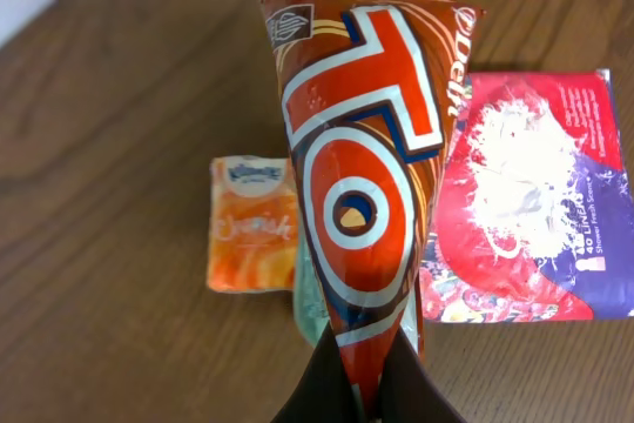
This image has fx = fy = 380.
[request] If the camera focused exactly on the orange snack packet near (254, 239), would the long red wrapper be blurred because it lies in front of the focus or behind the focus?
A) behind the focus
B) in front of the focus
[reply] B
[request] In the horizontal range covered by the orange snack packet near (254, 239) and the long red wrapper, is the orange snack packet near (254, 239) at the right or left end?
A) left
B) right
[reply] A
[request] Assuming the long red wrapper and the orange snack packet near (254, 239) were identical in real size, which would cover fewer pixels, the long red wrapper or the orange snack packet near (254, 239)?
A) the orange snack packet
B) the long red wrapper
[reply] A
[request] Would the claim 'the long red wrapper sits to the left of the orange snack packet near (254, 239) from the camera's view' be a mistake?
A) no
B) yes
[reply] B
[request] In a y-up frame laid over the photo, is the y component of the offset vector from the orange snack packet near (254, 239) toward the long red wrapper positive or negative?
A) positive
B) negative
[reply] A
